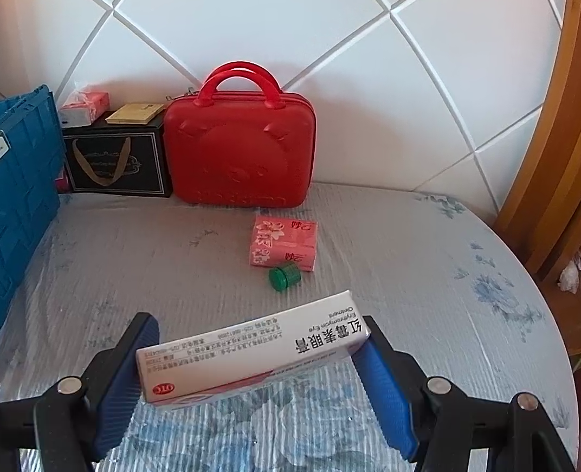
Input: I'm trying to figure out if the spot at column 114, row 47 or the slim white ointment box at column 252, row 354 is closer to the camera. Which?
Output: slim white ointment box at column 252, row 354
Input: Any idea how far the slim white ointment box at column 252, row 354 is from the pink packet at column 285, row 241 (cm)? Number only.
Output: 49.6
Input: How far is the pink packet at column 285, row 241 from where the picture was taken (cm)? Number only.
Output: 58.6
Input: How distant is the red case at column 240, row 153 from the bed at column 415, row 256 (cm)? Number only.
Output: 40.9
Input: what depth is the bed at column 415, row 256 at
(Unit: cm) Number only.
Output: 66.1
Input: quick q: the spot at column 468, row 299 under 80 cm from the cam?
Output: yes
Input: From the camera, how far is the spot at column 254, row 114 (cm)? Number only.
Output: 57.3
